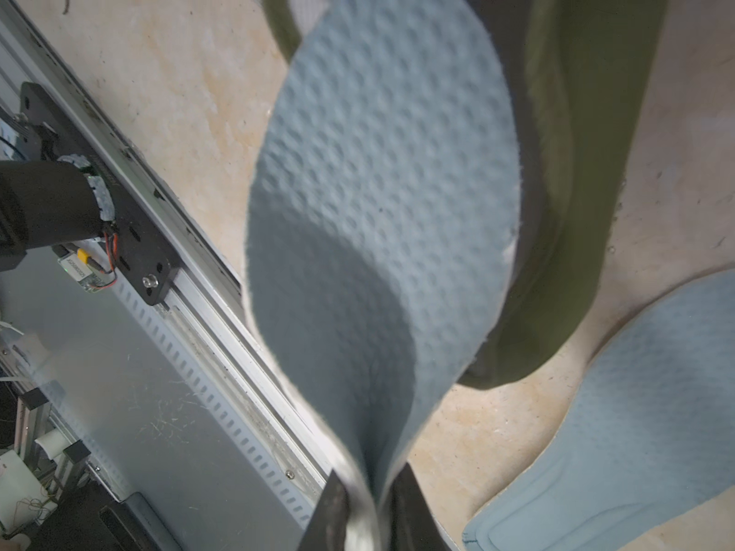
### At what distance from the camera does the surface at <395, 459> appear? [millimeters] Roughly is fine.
77

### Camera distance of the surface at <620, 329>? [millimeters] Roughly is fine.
154

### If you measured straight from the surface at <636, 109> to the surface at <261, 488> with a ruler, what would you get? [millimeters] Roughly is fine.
418

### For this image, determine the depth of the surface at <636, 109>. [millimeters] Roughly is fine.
129

